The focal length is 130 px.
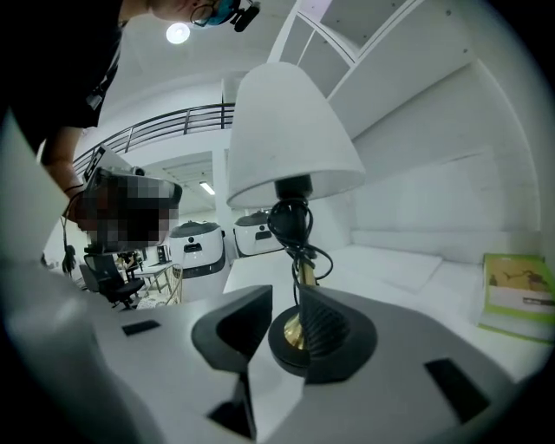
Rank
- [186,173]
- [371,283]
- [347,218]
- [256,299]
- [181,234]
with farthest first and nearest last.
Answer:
1. [186,173]
2. [181,234]
3. [347,218]
4. [371,283]
5. [256,299]

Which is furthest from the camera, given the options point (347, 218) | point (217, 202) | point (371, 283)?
point (217, 202)

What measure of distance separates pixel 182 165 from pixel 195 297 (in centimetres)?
285.6

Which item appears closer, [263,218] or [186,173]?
[263,218]

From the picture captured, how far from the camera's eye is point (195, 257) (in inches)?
40.38

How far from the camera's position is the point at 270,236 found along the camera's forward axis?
1.27 meters

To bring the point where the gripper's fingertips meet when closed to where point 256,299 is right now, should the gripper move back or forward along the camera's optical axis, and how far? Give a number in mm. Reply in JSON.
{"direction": "back", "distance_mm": 25}

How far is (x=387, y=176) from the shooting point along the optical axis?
37.9 centimetres

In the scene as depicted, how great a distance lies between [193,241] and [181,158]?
1.85m

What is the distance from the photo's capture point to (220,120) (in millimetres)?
2260

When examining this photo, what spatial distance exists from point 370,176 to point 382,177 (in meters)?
0.06

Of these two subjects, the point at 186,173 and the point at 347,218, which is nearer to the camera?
the point at 347,218

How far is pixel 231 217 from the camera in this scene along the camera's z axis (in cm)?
197.5

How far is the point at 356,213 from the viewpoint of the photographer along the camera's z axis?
0.55 meters

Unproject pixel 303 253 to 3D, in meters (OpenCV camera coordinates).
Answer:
(0.026, 0.035, 0.136)

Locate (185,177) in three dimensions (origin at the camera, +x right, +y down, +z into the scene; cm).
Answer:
(-249.6, -116.4, 297.9)

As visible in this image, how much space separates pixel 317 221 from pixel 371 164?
0.32 meters

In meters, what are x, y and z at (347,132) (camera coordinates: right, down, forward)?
(0.273, -0.353, 0.428)

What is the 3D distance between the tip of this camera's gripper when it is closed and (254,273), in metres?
0.39

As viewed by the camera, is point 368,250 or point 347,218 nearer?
point 368,250

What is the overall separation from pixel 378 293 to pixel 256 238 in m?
1.12

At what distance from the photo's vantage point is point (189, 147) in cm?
187.5

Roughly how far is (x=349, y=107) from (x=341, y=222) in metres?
0.45

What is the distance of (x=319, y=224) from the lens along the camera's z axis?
530 millimetres

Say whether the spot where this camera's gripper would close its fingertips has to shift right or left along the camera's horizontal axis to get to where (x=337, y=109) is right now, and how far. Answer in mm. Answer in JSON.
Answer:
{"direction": "right", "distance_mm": 187}

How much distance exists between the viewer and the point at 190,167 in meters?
2.67

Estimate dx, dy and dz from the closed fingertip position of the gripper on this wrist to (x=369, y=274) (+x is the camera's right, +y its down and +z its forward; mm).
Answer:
(238, 83, 173)
